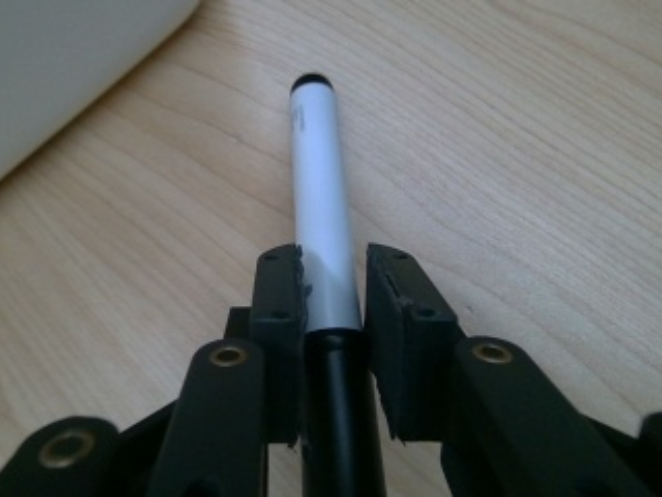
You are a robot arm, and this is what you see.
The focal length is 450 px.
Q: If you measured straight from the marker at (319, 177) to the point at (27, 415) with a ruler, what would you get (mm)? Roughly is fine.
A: about 112mm
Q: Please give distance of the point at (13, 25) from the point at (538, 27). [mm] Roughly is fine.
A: about 162mm
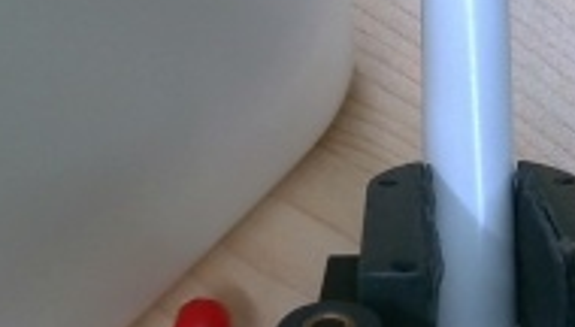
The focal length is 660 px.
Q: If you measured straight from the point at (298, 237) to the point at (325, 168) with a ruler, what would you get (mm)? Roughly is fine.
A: about 18mm
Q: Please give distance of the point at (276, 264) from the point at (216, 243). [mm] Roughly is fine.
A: about 16mm
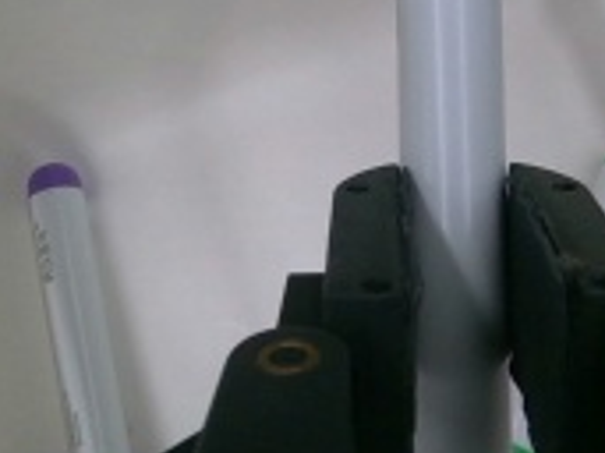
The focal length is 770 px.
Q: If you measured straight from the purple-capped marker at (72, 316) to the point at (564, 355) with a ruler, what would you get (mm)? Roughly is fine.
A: about 173mm
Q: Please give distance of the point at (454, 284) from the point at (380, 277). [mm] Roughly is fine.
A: about 20mm
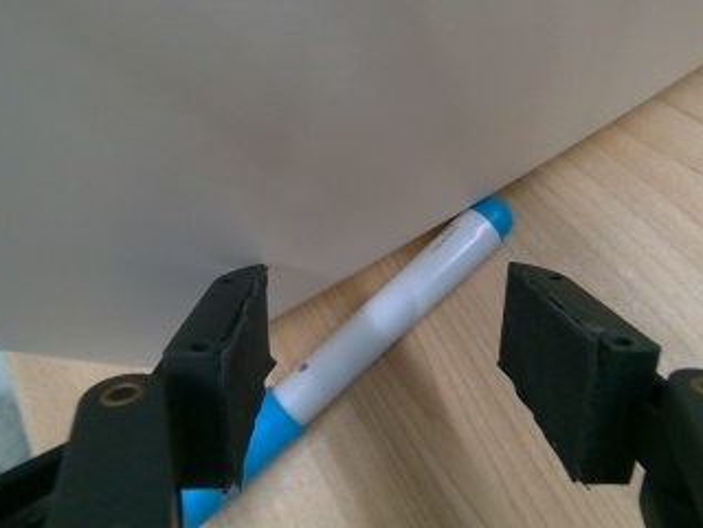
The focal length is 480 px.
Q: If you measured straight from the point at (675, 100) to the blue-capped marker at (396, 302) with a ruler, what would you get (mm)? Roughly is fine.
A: about 117mm
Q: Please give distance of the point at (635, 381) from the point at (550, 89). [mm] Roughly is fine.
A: about 69mm
